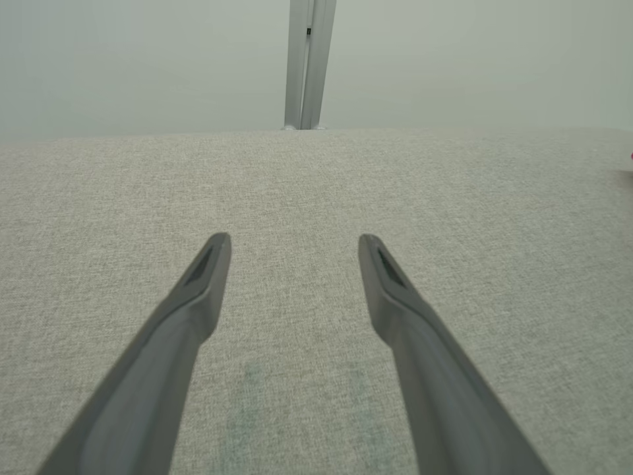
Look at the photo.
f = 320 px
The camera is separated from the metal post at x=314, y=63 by 589 millimeters.
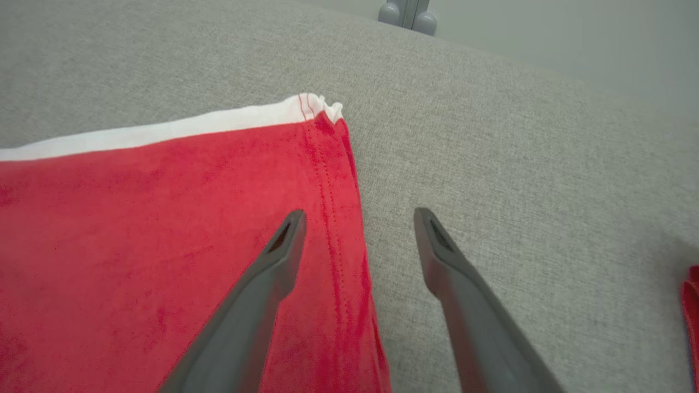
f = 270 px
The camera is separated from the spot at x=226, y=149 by 153 millimeters.
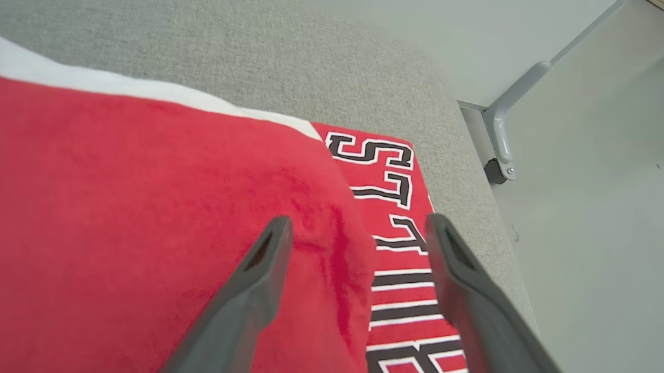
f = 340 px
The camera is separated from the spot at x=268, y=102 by 210 millimeters.
